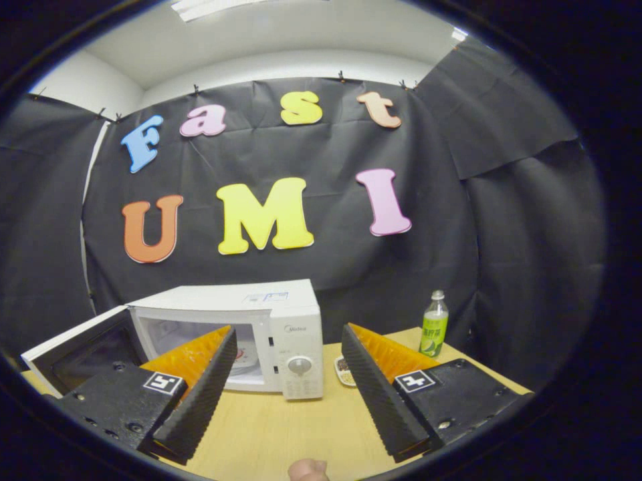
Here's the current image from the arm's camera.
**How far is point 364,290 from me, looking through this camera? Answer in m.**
0.760m or so.

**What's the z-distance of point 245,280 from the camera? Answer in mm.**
The camera is 705mm from point 245,280.

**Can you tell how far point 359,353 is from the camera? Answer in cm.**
I'd estimate 11.1cm.

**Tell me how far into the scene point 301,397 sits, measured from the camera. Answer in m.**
Maybe 0.312m.

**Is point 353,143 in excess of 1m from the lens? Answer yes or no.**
no

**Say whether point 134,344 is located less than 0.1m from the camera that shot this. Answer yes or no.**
no

